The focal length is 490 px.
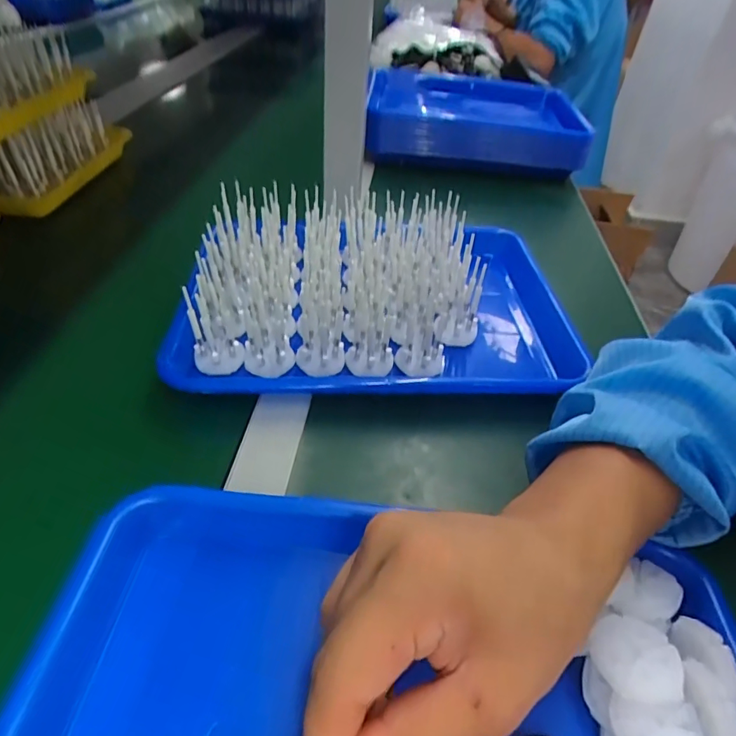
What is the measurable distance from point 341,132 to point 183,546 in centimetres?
42.8

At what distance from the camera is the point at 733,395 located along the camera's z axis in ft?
0.868

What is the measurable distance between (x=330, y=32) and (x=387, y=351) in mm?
287

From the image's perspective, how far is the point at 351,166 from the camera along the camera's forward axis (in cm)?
54.9

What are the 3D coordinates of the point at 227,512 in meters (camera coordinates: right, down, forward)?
(-0.079, 0.082, 0.279)

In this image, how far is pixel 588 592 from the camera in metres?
0.199

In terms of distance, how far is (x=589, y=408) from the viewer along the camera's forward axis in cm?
29.2

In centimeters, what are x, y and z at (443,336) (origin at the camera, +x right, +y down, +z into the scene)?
(6.6, -2.7, 42.8)

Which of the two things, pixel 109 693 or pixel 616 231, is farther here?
pixel 616 231

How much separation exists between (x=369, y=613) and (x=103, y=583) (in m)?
0.168

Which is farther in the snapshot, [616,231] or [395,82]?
[616,231]

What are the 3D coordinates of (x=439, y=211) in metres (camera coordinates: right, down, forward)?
(0.068, -0.150, 0.471)

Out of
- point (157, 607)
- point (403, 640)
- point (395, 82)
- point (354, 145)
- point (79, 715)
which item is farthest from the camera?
point (395, 82)

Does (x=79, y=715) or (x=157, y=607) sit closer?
(x=79, y=715)

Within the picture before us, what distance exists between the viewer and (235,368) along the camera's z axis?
38.7 cm

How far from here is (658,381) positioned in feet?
0.927

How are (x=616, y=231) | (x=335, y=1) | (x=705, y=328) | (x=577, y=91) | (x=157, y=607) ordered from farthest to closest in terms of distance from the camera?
(x=577, y=91) > (x=616, y=231) > (x=335, y=1) > (x=705, y=328) > (x=157, y=607)

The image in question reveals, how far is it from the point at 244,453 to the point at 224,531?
7.2 cm

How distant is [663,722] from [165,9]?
7.117 ft

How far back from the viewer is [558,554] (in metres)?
0.200

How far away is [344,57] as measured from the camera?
43.6 centimetres

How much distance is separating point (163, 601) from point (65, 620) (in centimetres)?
4.5

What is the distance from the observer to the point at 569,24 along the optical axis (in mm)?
1166
